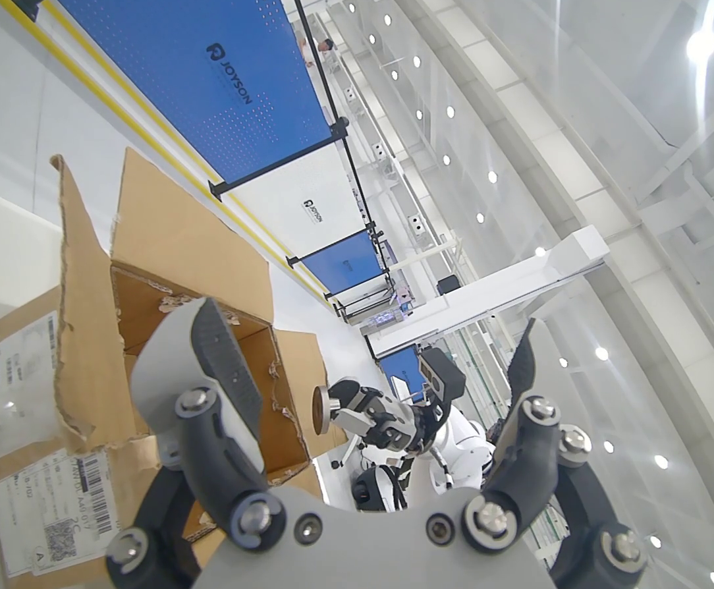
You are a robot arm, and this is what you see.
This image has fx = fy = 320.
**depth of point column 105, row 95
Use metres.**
1.67 m.

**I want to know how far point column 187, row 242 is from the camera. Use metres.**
0.38 m.

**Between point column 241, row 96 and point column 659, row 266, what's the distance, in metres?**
6.43 m.

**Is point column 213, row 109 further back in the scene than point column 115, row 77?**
Yep.

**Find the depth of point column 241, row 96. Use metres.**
2.01 m.

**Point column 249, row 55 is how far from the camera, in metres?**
1.81 m.

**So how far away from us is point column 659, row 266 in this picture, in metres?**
4.76 m.

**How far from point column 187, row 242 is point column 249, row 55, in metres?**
1.98 m.

